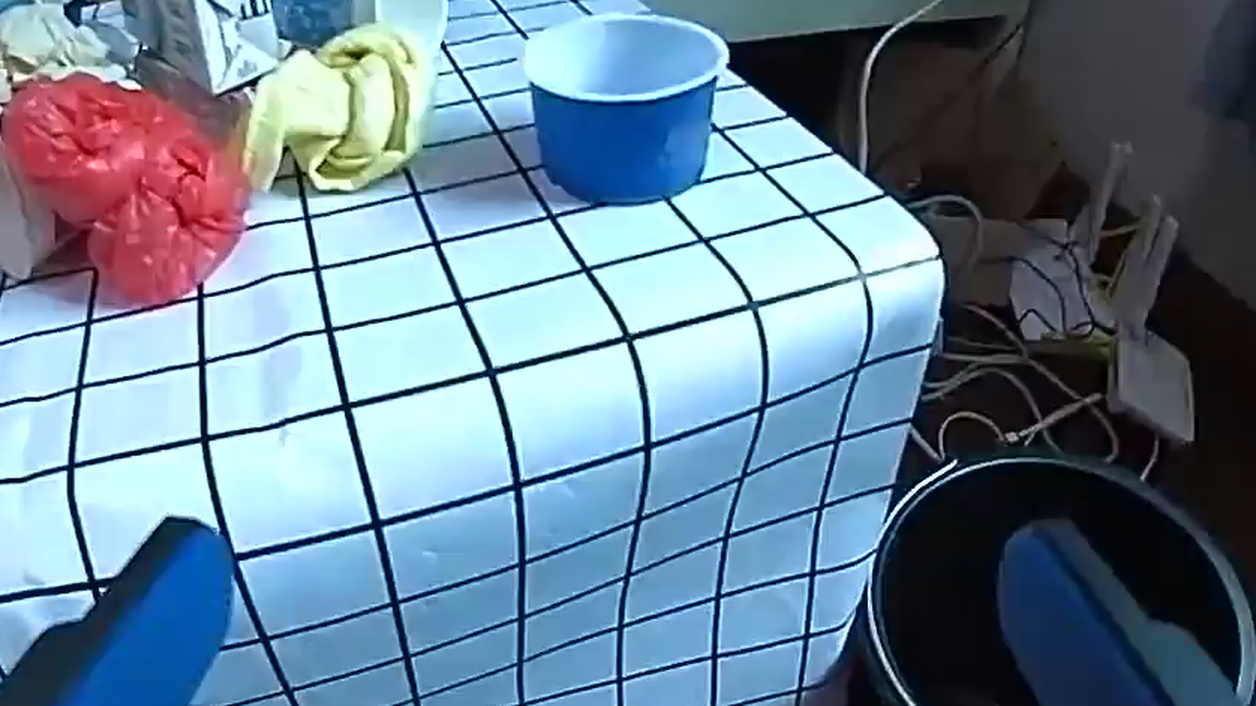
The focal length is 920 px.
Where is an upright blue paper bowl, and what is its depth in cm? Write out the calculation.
Position in the image: (624, 110)
Edges: (532, 108), (712, 108)
Apparent span = 712 - 532 = 180 px
Actual span ~ 6.8 cm
Depth = focal length * actual span / apparent span = 920 * 6.8 / 180 = 34.8 cm
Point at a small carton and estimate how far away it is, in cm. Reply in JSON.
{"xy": [197, 5], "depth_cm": 35.3}
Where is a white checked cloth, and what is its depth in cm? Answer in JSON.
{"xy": [481, 411], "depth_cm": 27.7}
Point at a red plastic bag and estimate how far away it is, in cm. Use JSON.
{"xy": [129, 177], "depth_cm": 29.4}
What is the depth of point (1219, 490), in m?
0.77
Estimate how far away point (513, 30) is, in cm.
52.1
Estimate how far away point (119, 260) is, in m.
0.30
